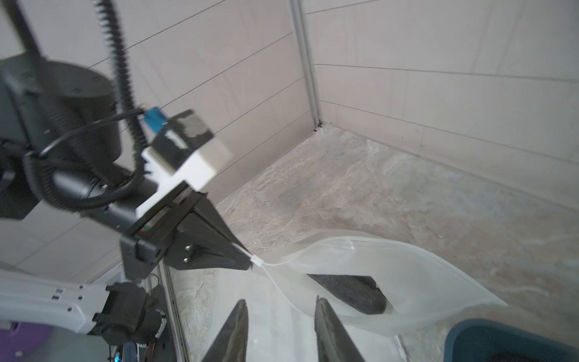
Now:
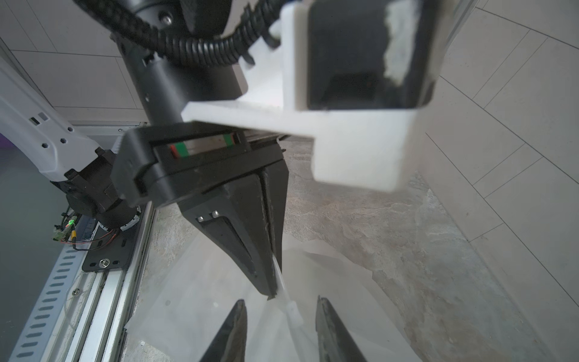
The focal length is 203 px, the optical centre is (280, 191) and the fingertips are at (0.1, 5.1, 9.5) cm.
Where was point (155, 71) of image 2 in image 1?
[113, 211]
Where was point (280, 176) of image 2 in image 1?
[205, 205]
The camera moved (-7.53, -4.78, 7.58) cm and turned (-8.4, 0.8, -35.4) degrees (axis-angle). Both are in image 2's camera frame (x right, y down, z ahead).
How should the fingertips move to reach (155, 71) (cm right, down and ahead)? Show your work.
Same point in image 1: (113, 211)
Lens distortion: small, but non-square pixels can throw off triangulation
Depth ~ 10.3 cm
Right of the camera ~ -6.3 cm
Down from the camera ~ -5.7 cm
Offset = (right, down, depth) - fingertips = (-6.3, -5.7, 10.3) - (0.1, 5.1, 9.5) = (-6.4, -10.8, 0.8) cm
Between the fingers? no
